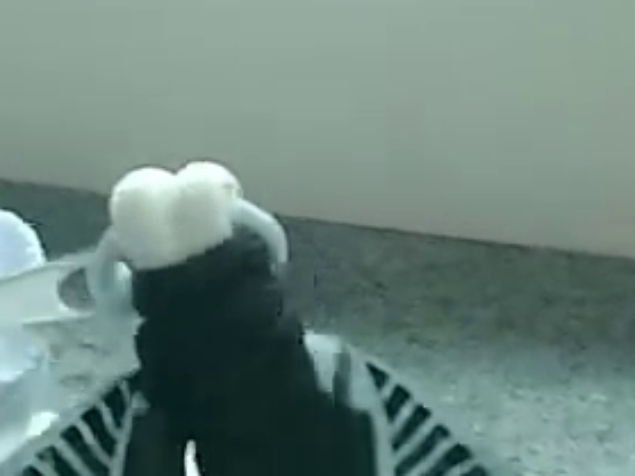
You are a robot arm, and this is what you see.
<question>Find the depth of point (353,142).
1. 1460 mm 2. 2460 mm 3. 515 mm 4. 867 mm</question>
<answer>3. 515 mm</answer>
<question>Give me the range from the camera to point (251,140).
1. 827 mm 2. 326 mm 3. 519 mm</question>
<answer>3. 519 mm</answer>
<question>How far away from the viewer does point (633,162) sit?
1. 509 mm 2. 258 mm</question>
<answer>1. 509 mm</answer>
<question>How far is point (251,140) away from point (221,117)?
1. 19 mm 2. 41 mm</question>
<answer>1. 19 mm</answer>
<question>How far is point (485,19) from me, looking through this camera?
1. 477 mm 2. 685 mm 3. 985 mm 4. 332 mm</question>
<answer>1. 477 mm</answer>
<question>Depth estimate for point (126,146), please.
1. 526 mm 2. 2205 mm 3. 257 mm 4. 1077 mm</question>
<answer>1. 526 mm</answer>
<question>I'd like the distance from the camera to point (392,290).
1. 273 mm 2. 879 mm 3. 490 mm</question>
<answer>3. 490 mm</answer>
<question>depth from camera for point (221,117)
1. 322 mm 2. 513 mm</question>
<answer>2. 513 mm</answer>
